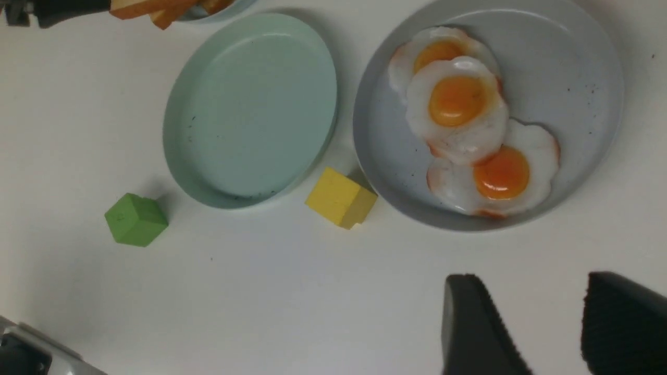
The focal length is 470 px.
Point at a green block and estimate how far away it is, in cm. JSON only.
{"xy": [135, 217], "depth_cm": 43.0}
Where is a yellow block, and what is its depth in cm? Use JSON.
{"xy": [339, 199], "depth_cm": 34.6}
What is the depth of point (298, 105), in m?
0.420
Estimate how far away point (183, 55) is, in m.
0.500
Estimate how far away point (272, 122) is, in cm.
42.9
